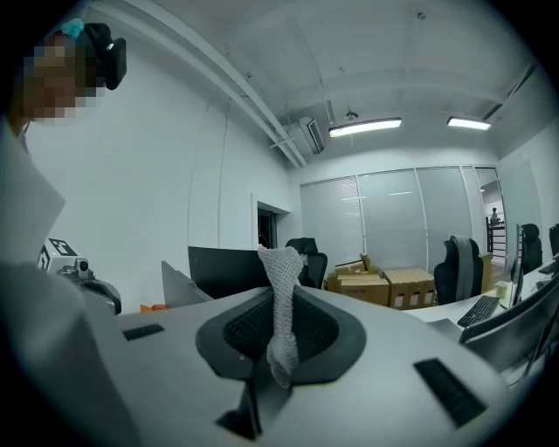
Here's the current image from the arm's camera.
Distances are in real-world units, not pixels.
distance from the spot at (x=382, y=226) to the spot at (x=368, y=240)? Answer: About 0.36 metres, straight-line.
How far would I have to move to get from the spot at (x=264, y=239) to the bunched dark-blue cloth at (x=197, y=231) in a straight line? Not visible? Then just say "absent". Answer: absent
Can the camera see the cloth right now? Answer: Yes.
